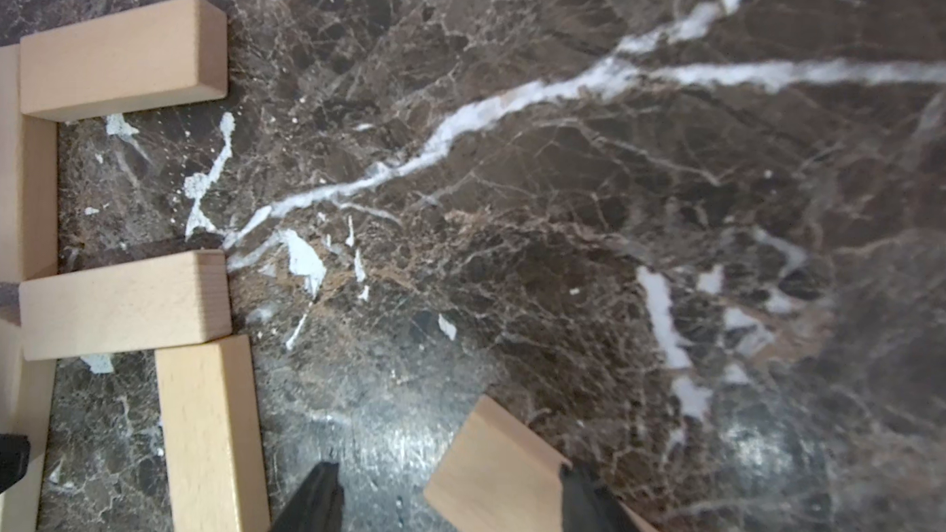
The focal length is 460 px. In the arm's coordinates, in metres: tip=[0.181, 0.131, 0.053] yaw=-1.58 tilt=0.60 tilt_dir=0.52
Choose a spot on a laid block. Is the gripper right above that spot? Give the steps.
Laid block: pixel (137, 59)
Spot straight below the gripper: (486, 434)
Offset right in the picture ≈ -0.124 m
Offset up in the picture ≈ 0.108 m
Picture right, in the arm's axes = (cos(yaw), sin(yaw)) = (cos(-1.58), sin(-1.58)) = (-0.009, -1.000)
Picture up, in the arm's axes = (-sin(yaw), cos(yaw)) = (1.000, -0.009)
Move = offset right × picture right + offset up × picture up = -0.124 × (-0.009, -1.000) + 0.108 × (1.000, -0.009) = (0.109, 0.123) m
Target = tip + move = (0.181, 0.131) + (0.109, 0.123) = (0.290, 0.254) m
Distance to move = √(0.109² + 0.123²) = 0.164 m
Lined up (within 0.02 m)? 0.164 ≥ 0.02, so no
